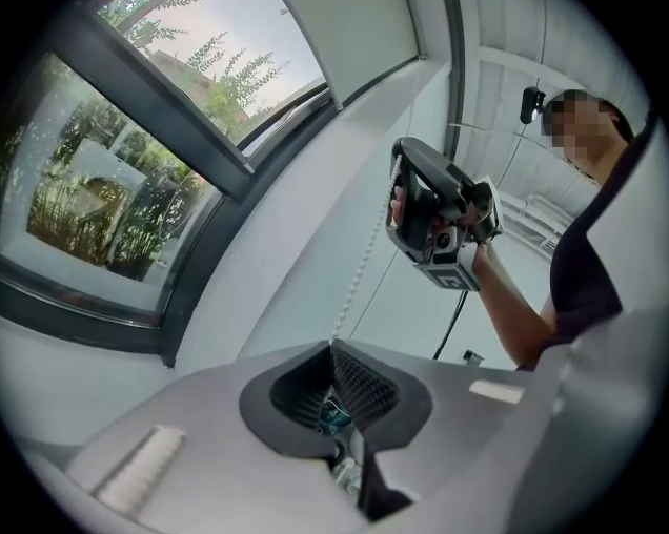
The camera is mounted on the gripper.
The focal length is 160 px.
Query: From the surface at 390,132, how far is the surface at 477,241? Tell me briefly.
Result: Straight line: 343 millimeters.
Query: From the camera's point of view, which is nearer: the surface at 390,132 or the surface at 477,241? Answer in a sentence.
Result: It looks like the surface at 477,241 is nearer.
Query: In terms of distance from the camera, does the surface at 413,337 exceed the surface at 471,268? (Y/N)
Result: Y
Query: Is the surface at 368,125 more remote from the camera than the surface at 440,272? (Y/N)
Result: Y
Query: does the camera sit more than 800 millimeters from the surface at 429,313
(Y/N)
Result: Y
